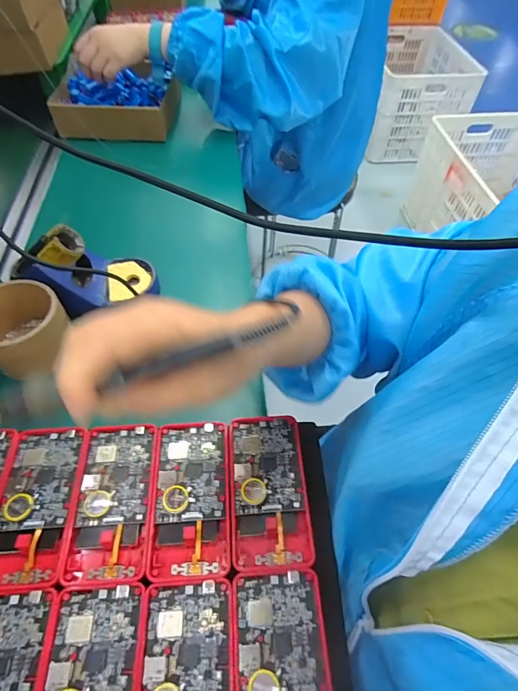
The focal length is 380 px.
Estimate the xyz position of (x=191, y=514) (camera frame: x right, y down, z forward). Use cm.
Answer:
(-5.4, 13.5, 30.7)

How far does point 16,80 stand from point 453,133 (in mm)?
1540

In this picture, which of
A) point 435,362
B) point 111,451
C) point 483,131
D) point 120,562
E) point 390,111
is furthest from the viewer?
point 390,111

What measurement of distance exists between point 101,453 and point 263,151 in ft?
2.576

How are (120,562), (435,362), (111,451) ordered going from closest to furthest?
(435,362) < (120,562) < (111,451)

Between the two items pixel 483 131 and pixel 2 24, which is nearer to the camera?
pixel 2 24

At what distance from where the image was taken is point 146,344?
19.0 cm

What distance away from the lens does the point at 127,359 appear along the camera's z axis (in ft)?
0.608

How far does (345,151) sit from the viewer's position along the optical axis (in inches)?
37.77

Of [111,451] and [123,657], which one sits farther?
[111,451]

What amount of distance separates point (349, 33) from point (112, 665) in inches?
34.28

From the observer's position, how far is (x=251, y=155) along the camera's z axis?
89.8 cm

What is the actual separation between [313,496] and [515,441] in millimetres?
194

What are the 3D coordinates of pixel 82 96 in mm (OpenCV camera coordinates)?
(-307, -435, 667)

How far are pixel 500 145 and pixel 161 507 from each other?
74.96 inches

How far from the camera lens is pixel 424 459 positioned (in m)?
0.230

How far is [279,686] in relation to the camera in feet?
0.805

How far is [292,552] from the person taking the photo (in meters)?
0.294

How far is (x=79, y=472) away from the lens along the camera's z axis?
1.065ft

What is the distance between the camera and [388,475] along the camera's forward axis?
245 millimetres

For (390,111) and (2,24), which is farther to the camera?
(390,111)

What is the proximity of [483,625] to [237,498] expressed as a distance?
0.178 metres

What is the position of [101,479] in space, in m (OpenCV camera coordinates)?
(-0.133, 0.113, 0.322)
